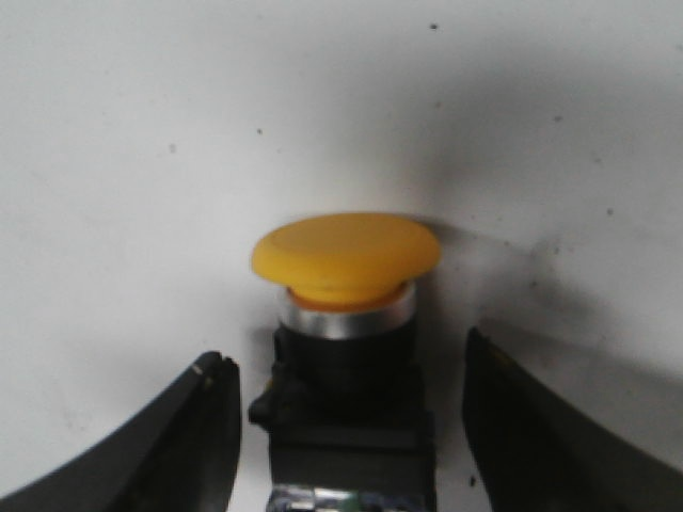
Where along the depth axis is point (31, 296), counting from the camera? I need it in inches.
5.7 in.

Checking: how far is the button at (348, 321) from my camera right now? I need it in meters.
0.100 m.

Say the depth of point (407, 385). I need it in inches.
4.4 in.

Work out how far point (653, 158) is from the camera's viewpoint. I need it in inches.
4.5 in.

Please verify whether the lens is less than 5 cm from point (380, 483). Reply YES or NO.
NO.

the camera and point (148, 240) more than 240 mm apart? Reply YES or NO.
NO.

